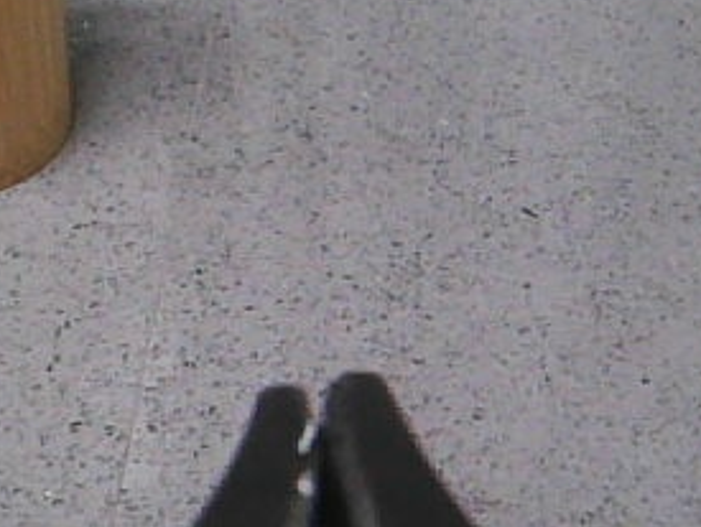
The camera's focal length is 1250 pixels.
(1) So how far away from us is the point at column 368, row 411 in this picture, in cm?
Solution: 10.7 centimetres
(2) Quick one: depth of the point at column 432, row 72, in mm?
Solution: 482 millimetres
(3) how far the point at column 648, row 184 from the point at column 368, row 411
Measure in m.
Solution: 0.358 metres
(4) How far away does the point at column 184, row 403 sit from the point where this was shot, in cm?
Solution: 37.3 centimetres
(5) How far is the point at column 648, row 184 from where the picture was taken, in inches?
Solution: 17.6 inches
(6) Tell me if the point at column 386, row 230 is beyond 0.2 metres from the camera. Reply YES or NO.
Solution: YES
